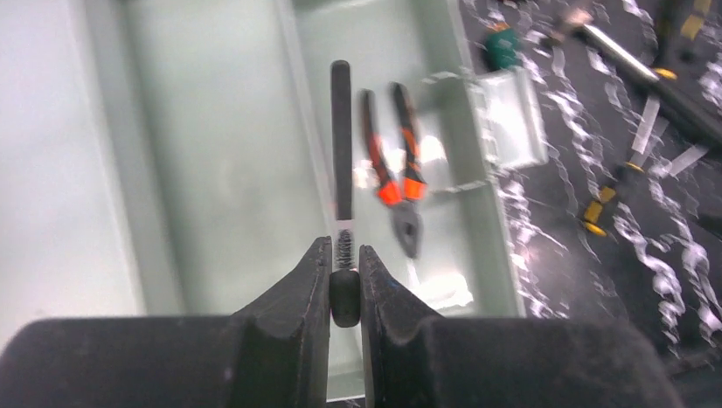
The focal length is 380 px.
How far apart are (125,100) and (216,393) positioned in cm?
28.8

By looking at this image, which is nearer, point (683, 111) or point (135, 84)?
point (135, 84)

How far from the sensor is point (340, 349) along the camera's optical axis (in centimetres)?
32.4

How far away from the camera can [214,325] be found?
0.034 m

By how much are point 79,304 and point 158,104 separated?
6.91 inches

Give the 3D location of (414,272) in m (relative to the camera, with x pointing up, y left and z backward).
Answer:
(-0.080, -0.063, -0.444)

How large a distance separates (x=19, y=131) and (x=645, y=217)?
0.606m

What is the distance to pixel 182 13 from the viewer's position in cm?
33.3

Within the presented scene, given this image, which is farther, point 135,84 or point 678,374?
point 678,374

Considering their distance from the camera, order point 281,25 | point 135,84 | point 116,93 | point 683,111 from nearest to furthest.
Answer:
point 116,93, point 135,84, point 281,25, point 683,111

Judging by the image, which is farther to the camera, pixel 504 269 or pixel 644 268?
pixel 644 268

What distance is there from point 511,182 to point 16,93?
468 mm

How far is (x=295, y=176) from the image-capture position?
12.83 inches

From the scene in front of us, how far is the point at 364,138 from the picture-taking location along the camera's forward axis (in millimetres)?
444

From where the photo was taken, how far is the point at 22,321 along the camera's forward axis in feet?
0.903

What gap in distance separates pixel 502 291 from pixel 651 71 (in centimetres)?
29.3

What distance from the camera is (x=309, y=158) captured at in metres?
0.325

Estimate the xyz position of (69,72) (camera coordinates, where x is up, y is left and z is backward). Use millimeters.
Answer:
(97, 215, -270)

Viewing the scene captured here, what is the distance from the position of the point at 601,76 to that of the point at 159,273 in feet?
1.614

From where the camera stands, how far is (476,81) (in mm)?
340

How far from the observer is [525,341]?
0.033 m

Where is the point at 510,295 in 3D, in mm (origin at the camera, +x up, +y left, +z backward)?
(-84, -136, -348)

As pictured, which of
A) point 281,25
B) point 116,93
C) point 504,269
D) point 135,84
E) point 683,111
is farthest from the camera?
point 683,111
